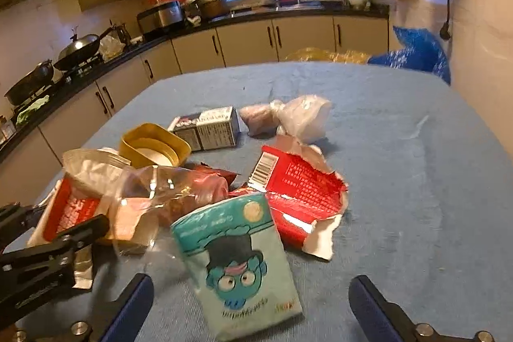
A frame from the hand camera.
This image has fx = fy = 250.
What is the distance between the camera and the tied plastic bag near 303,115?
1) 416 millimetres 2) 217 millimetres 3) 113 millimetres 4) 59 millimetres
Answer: 2
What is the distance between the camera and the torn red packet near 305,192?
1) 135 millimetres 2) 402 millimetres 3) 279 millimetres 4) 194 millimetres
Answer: 4
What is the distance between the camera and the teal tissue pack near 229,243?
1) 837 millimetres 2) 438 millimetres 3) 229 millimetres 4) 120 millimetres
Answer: 4
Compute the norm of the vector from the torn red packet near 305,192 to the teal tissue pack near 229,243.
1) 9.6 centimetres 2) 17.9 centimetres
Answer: 1
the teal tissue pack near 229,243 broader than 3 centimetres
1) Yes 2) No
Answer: 1
